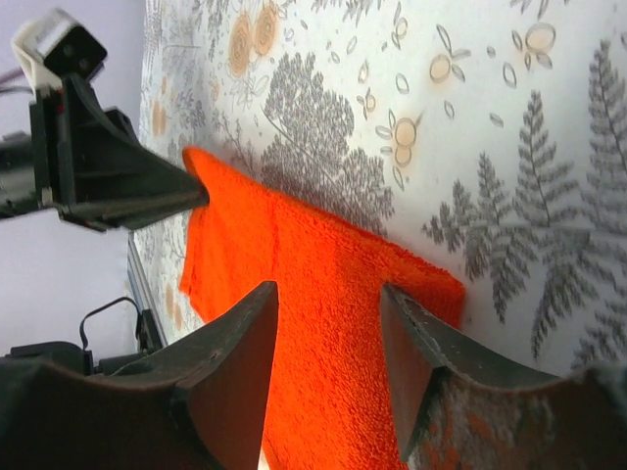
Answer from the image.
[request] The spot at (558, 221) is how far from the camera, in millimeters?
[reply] Roughly 103 millimeters from the viewpoint.
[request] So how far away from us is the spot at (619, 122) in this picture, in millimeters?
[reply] Close to 91 millimeters.
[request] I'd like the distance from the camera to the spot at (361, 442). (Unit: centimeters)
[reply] Looks like 15 centimeters.
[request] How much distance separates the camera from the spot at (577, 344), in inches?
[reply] 4 inches or so.
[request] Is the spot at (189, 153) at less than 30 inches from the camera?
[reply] Yes
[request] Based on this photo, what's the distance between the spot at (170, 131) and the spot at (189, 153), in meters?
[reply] Close to 0.14 meters.
